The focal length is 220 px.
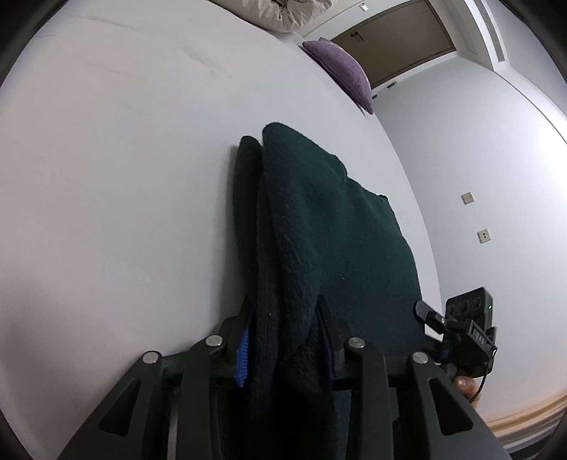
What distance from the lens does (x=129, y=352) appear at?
6.5 cm

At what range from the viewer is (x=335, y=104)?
48.9 cm

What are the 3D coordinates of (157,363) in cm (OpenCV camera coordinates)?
(-4.7, 4.4, 6.2)

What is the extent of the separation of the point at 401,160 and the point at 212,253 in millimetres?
2380

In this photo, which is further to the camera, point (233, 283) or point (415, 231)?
point (415, 231)

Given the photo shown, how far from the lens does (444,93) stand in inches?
62.42

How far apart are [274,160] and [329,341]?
0.108 m

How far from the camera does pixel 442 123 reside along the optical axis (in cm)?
159.3

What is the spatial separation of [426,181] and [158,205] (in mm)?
2153

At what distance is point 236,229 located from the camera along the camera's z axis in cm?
12.9

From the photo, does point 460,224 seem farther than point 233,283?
Yes

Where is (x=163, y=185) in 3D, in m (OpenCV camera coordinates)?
(-0.066, -0.031, 0.103)

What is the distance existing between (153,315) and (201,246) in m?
0.044

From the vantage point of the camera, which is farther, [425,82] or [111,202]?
[425,82]

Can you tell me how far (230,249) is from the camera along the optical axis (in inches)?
4.81

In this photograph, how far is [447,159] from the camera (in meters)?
1.515

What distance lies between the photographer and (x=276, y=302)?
0.325 ft

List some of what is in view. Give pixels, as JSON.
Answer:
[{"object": "dark green sweater", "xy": [319, 230]}]
